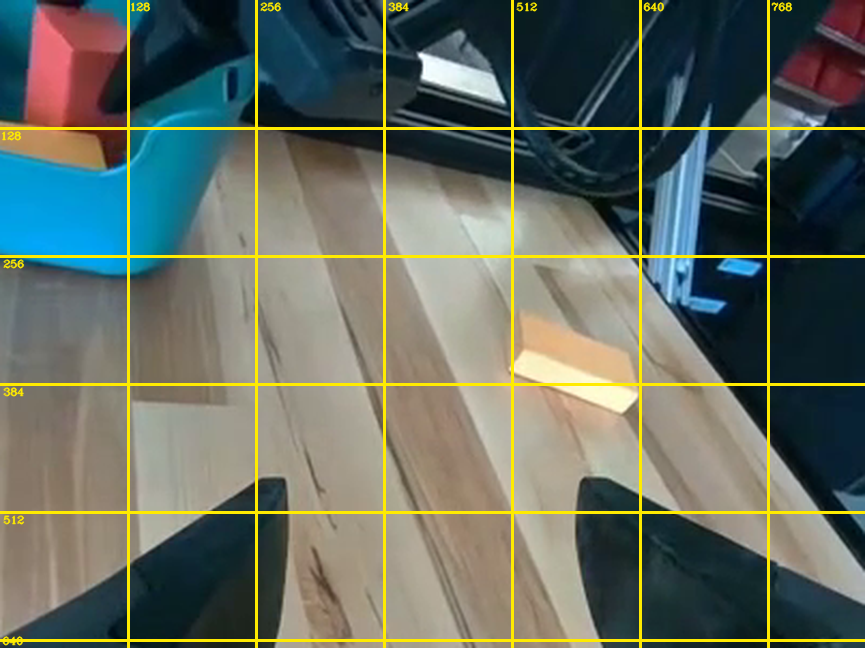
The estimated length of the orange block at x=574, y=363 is 0.064 m.
